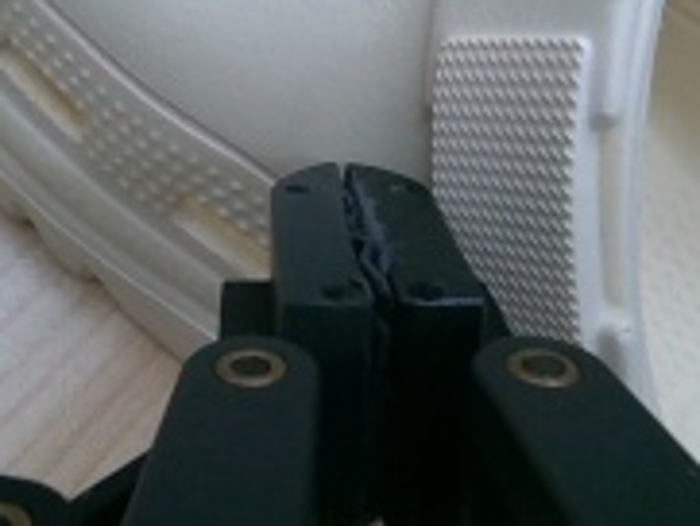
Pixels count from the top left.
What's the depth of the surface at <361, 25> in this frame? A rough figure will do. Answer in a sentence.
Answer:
The estimated depth of the surface at <361, 25> from the camera is 11 cm.
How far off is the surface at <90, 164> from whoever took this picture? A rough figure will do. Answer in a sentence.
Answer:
The estimated depth of the surface at <90, 164> from the camera is 12 cm.
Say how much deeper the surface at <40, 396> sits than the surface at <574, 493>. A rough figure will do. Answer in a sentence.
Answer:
The extra depth of the surface at <40, 396> over the surface at <574, 493> is 8 cm.
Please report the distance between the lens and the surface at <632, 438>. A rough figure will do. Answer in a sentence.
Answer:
Looking through the camera, the surface at <632, 438> is about 7 cm away.
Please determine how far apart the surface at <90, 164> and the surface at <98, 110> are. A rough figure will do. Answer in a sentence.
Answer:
The surface at <90, 164> and the surface at <98, 110> sit about 1 cm from each other.
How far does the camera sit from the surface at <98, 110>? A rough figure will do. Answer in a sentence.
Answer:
Relative to the camera, the surface at <98, 110> sits at a depth of 11 cm.
